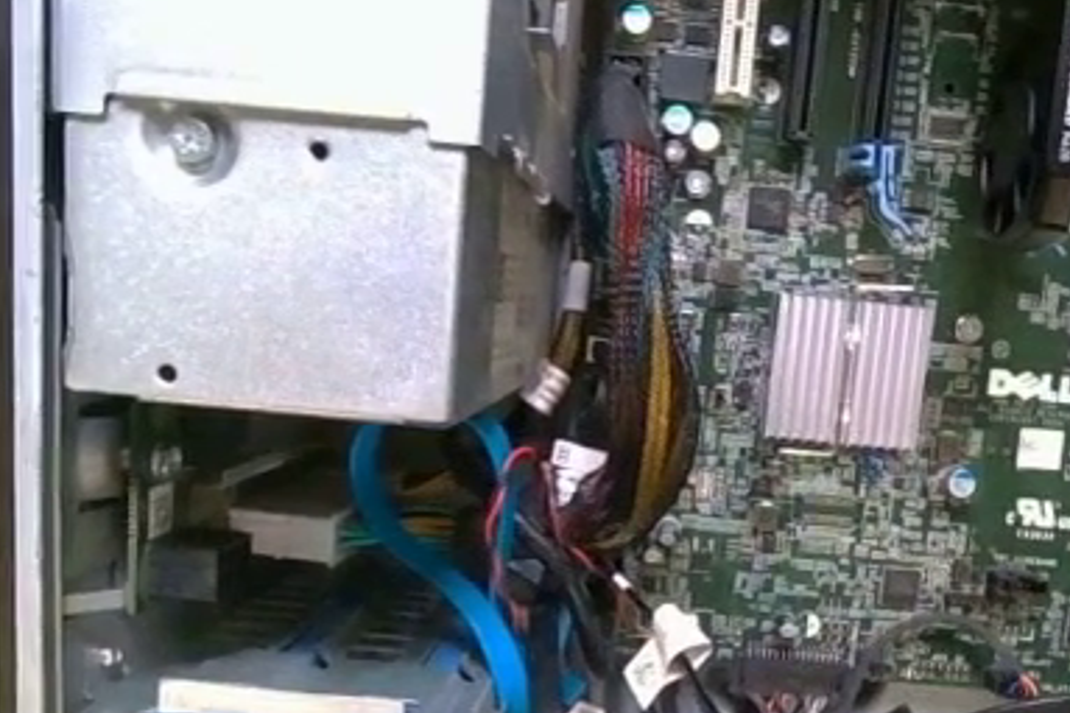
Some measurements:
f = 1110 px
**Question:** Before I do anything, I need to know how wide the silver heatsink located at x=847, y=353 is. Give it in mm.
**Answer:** About 43 mm across.

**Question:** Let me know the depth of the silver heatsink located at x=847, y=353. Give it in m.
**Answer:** Somewhere near 0.309 m.

